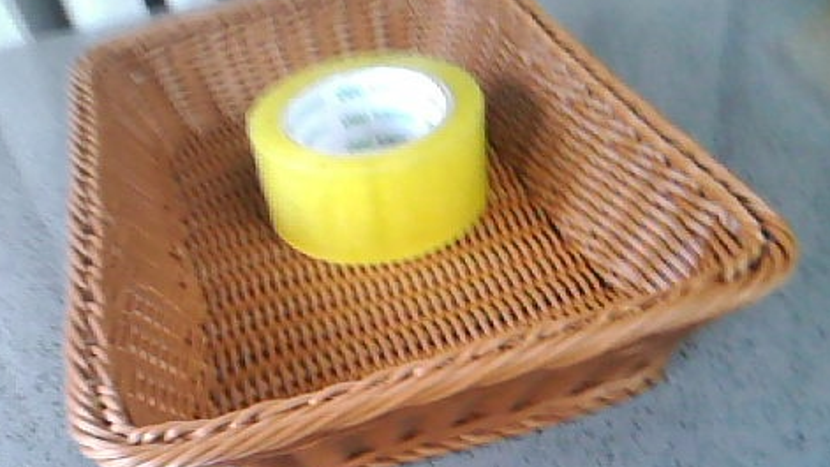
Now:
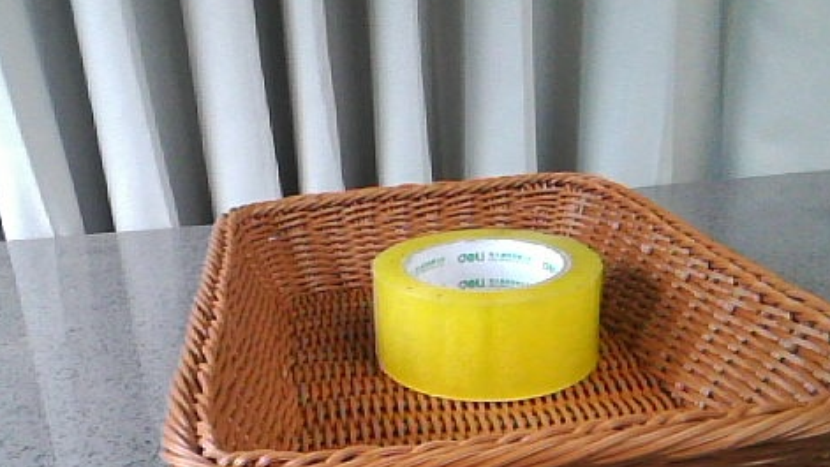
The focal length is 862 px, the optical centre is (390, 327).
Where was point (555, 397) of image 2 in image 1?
[450, 247]
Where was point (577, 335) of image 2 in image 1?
[465, 184]
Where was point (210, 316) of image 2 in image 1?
[88, 228]
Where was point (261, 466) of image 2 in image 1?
[171, 438]
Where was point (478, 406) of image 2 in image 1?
[376, 268]
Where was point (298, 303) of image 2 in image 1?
[181, 152]
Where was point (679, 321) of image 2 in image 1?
[562, 150]
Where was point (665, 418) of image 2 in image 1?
[544, 327]
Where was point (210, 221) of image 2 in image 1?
[67, 26]
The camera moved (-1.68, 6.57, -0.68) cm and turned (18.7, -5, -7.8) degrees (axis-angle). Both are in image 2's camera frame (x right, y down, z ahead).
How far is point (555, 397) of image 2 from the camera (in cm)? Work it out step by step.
Same point in image 1: (450, 247)
Lens distortion: small
Corrected for the turn = (450, 247) rotated by (-18.7, 5, 7.8) degrees = (520, 547)
Shift in y = 547 - 397 = 150 px
Pixels from centre = 547 - 327 = 220 px
Depth = (focal length * move down - pixels from centre * move ahead) / shift = (862 * 6.57 - 220 * (-0.68)) / 150 = (5663.34 - (-149.6)) / 150 = 5812.94 / 150 = 38.8 cm
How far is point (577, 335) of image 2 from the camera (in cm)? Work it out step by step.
Same point in image 1: (465, 184)
Lens distortion: small
Corrected for the turn = (465, 184) rotated by (-18.7, 5, 7.8) degrees = (542, 484)
Shift in y = 484 - 335 = 149 px
Pixels from centre = 484 - 327 = 157 px
Depth = (focal length * move down - pixels from centre * move ahead) / shift = (862 * 6.57 - 157 * (-0.68)) / 149 = (5663.34 - (-106.76)) / 149 = 5770.1 / 149 = 38.7 cm
